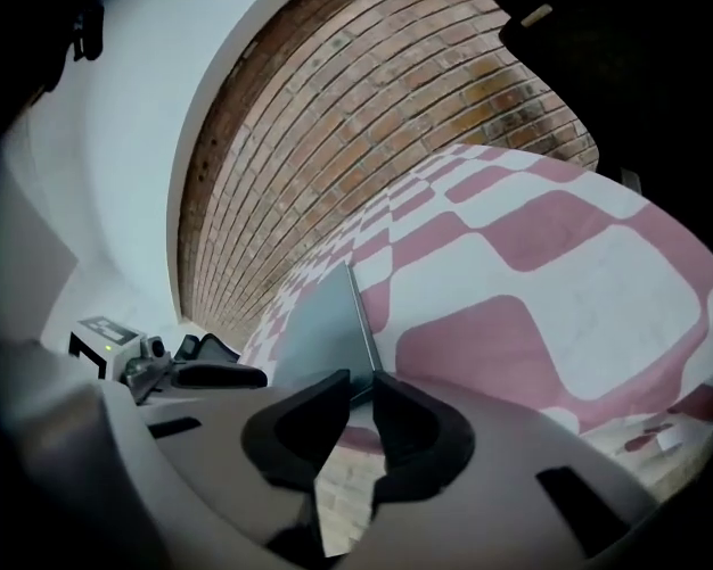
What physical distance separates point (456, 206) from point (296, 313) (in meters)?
0.274

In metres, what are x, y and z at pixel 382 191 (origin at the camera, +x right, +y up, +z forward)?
(0.083, 0.307, 0.520)

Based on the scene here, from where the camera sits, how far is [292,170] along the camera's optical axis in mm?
512

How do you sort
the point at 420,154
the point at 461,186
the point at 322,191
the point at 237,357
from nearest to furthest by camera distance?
the point at 461,186, the point at 420,154, the point at 322,191, the point at 237,357

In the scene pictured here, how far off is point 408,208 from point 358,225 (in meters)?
0.180

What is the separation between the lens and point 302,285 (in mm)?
443

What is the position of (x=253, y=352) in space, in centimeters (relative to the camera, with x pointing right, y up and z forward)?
(-26.5, -17.2, 39.0)

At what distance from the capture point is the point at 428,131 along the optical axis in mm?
371

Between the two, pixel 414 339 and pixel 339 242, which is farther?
pixel 339 242

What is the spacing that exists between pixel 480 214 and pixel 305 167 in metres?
0.569

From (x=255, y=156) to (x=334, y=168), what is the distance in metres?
0.304

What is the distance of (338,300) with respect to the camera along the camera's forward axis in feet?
0.660

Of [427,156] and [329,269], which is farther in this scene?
[427,156]

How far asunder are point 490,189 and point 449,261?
110 millimetres

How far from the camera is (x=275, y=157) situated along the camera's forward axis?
19.12 inches

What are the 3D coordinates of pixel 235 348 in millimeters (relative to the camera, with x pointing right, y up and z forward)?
(-1742, -912, 2103)

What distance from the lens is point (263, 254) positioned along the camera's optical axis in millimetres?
798

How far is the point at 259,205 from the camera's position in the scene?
620mm

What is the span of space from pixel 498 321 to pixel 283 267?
895mm

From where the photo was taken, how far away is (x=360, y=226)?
402 millimetres

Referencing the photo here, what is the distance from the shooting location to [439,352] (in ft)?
0.300

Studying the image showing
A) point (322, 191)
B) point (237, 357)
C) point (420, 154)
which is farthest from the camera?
point (237, 357)

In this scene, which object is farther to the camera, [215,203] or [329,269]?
[215,203]
